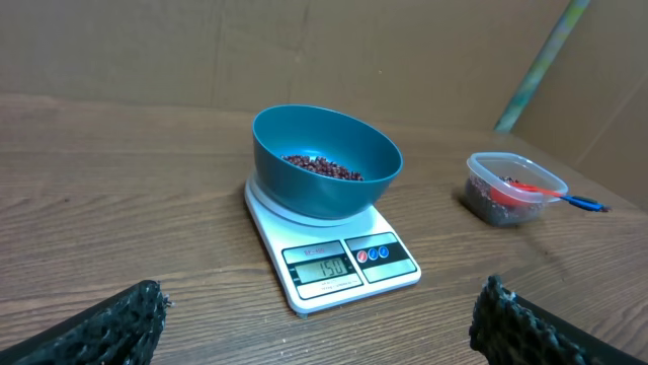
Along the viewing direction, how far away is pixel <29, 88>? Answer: 18.5 in
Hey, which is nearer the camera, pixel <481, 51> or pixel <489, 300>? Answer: Pixel <489, 300>
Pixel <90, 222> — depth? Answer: 12.2 in
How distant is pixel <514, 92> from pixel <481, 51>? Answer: 8.9 in
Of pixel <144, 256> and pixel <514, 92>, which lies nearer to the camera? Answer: Pixel <144, 256>
